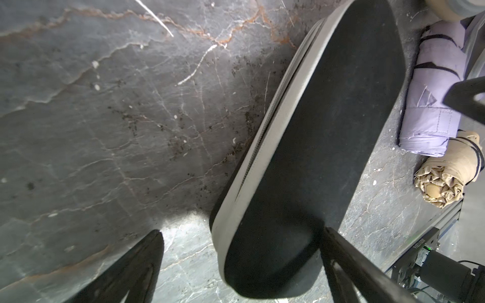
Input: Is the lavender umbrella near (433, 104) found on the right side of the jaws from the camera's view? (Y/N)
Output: Y
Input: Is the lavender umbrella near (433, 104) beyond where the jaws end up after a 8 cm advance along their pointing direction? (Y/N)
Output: Y
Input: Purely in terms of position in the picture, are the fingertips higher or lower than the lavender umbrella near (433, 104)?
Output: lower
